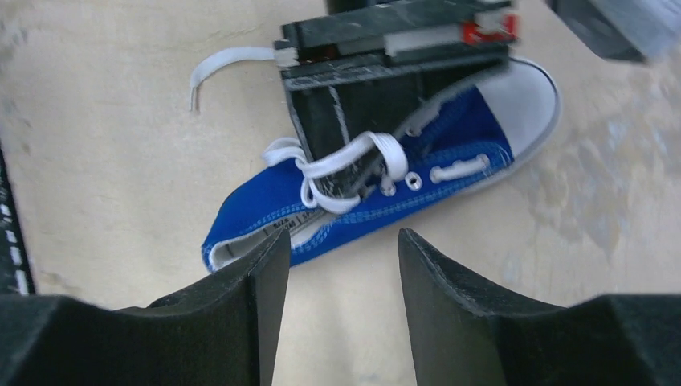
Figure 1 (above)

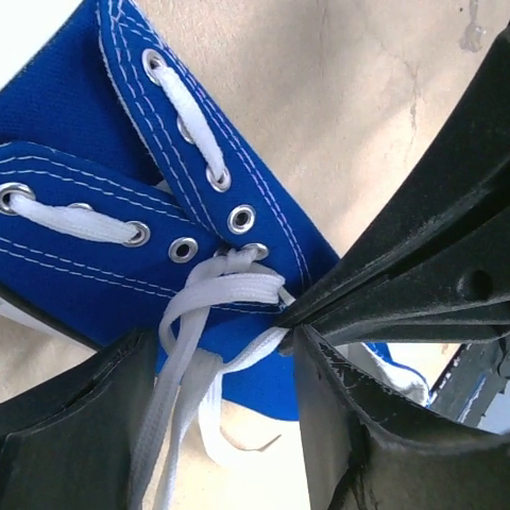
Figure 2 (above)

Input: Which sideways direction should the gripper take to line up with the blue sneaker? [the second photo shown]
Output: Left.
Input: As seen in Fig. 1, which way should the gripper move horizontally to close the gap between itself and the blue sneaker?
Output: Right.
